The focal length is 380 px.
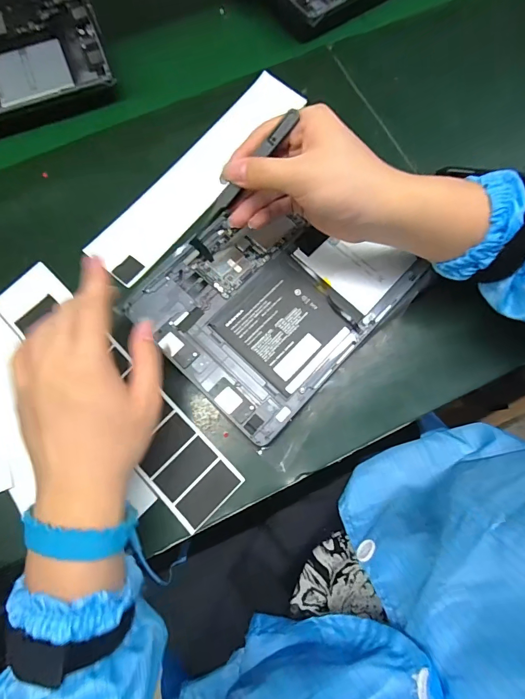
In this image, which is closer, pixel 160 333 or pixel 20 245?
pixel 160 333

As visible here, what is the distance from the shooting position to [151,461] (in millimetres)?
309

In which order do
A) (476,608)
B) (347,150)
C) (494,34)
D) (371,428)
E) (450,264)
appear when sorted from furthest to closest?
(494,34), (371,428), (450,264), (347,150), (476,608)

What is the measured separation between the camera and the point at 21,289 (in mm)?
345

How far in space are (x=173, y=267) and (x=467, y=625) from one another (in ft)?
1.041

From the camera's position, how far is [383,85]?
0.408 metres

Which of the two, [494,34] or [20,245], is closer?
[20,245]

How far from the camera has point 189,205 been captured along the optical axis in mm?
369

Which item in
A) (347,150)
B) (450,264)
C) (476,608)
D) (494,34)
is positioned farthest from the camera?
(494,34)

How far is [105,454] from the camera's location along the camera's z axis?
23.0 centimetres

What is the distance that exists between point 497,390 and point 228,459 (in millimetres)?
693

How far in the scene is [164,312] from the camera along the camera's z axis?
32.3 centimetres

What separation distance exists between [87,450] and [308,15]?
477mm

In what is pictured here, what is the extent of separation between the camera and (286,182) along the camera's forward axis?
0.260 metres

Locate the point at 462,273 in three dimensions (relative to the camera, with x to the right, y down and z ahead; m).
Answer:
(0.151, -0.058, 0.288)

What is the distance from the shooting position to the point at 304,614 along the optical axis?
355mm

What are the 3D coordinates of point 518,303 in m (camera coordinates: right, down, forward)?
(0.189, -0.034, 0.282)

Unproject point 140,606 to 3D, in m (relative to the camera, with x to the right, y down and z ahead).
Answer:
(-0.088, 0.185, 0.275)

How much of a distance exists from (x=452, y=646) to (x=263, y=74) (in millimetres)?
494

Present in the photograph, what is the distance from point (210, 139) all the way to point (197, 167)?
3.5 centimetres

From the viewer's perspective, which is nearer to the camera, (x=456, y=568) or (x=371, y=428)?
(x=456, y=568)

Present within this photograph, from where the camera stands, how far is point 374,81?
409 millimetres

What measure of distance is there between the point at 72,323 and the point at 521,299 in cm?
31.1
